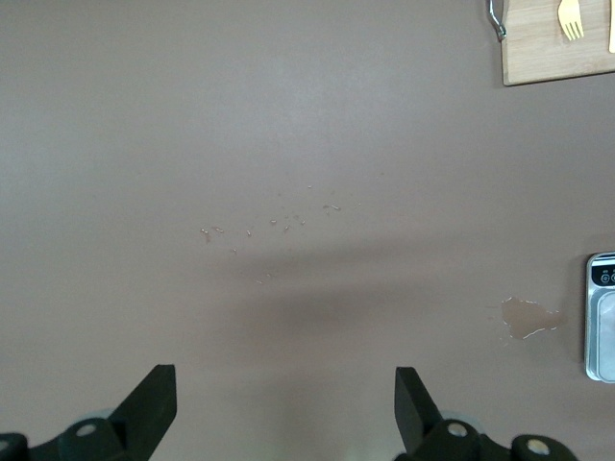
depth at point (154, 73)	21.0 in
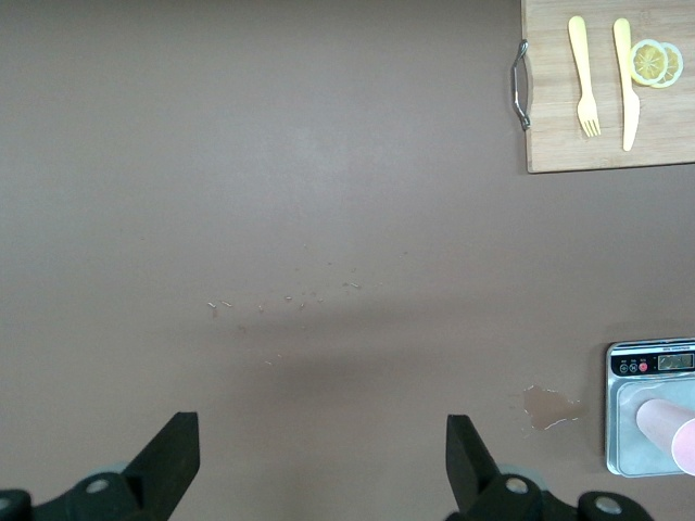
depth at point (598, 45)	22.5 in
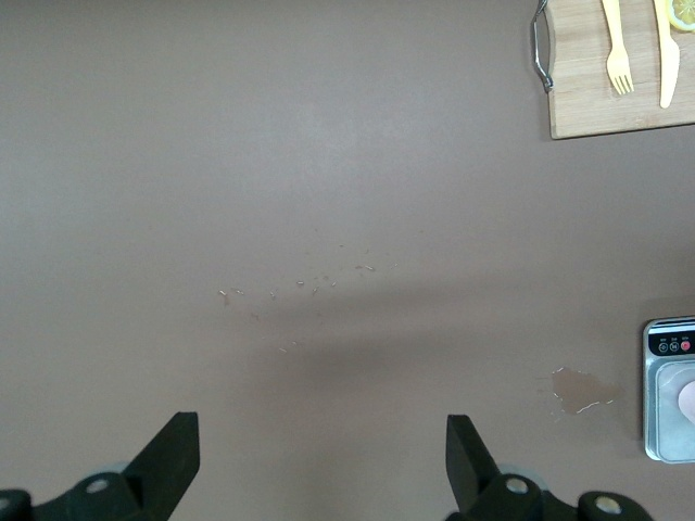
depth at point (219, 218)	22.2 in
